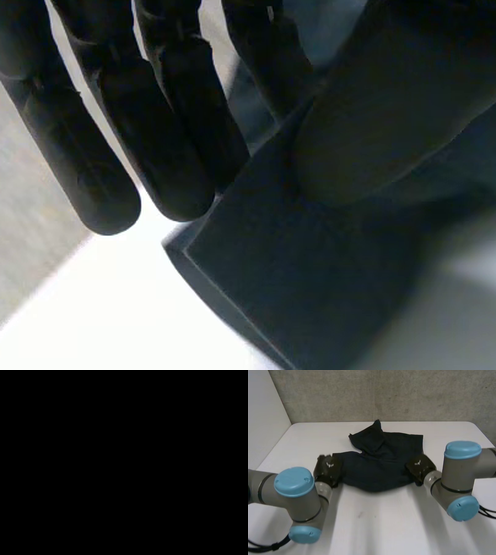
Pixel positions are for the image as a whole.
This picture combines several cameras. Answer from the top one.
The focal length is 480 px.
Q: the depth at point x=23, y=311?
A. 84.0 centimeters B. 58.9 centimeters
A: B
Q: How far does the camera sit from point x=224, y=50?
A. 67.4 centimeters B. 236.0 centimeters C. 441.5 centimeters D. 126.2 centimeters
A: A
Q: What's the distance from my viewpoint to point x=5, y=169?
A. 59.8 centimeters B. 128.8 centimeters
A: A
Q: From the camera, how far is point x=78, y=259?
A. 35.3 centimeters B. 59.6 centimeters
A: B
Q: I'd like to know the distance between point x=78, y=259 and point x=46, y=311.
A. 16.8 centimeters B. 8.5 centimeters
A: B
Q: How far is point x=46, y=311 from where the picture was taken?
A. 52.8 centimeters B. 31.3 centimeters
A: A
